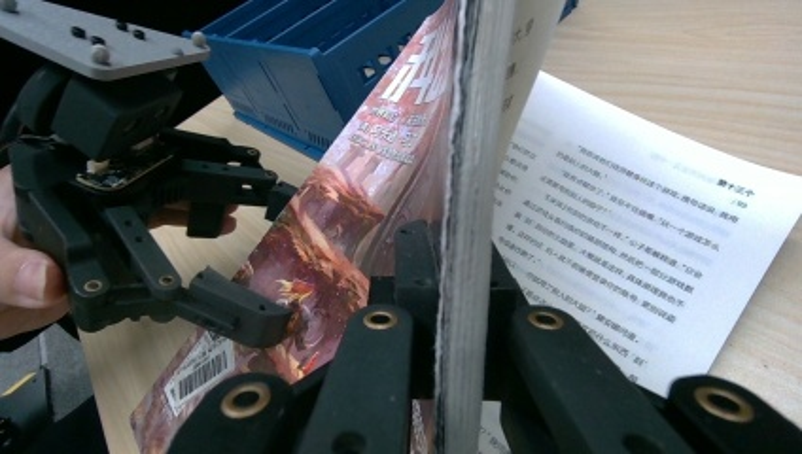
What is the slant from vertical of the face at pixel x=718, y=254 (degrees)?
89°
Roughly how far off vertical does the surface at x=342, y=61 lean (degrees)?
3°
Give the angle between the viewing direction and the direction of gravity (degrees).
48°
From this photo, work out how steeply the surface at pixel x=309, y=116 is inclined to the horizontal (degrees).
89°
